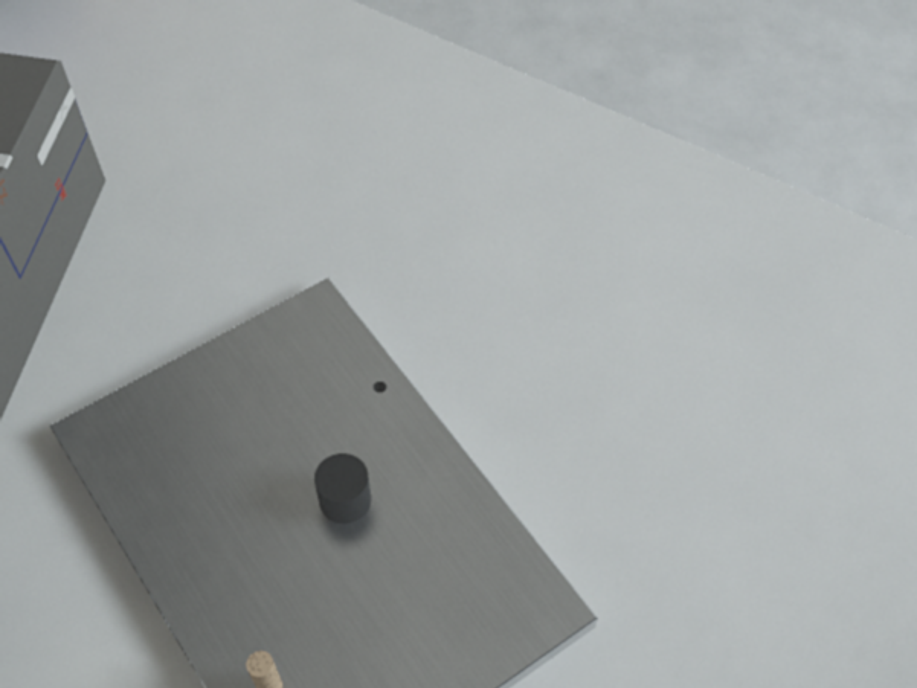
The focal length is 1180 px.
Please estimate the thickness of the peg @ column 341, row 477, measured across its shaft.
Approximately 1.8 centimetres.
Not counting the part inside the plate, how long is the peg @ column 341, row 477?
Approximately 1.8 centimetres.
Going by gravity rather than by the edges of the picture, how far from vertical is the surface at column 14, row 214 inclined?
Approximately 0°.
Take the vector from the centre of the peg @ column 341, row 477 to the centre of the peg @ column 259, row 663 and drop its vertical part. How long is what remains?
Approximately 7.0 centimetres.
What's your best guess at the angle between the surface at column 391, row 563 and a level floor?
Approximately 0°.
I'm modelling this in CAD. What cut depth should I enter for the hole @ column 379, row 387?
Approximately 0.7 centimetres.
